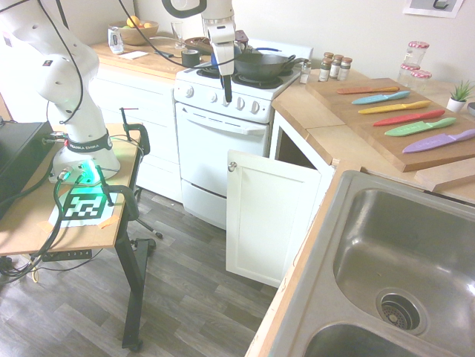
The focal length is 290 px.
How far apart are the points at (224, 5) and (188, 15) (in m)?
0.094
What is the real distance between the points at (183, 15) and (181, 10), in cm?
1.7
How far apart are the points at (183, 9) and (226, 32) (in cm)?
11.5
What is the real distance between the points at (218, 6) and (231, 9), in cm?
3.9
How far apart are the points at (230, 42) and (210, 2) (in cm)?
10.2
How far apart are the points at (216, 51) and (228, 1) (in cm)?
12.5
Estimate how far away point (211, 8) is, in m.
0.729
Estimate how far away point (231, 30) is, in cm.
73.9
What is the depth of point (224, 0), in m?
0.721
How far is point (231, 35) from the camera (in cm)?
73.1
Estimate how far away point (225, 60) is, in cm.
75.5
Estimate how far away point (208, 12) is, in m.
0.735
